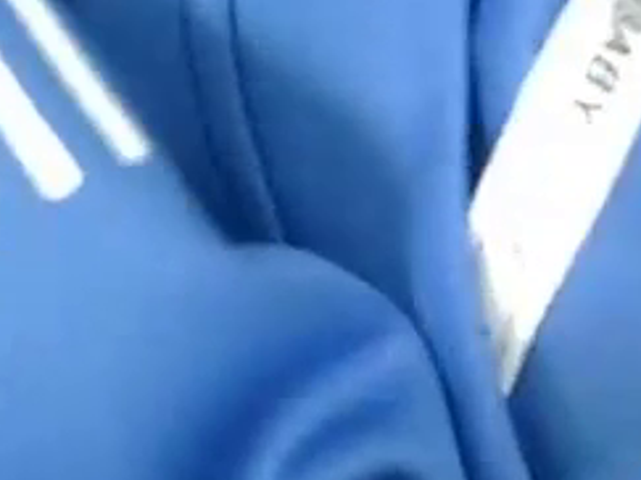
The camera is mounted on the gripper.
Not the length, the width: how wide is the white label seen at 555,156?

12 millimeters

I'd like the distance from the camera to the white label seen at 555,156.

116 millimeters

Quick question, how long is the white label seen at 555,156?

34 millimeters

